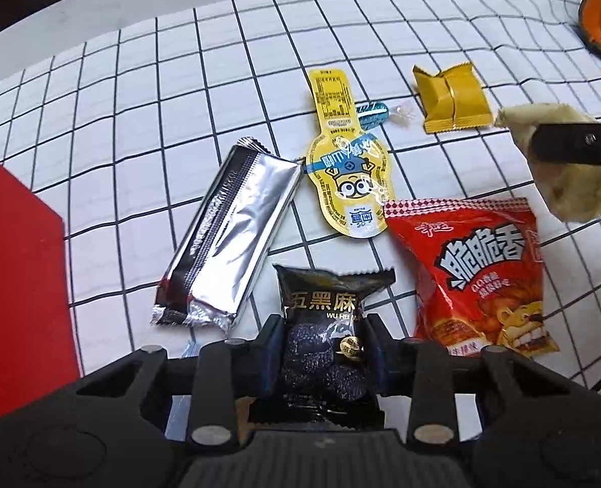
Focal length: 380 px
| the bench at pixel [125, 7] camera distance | 0.311 metres |
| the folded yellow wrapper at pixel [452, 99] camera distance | 0.244 metres |
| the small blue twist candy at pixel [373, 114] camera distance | 0.244 metres |
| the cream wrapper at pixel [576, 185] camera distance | 0.140 metres |
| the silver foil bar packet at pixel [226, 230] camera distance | 0.204 metres |
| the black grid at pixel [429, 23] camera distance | 0.303 metres |
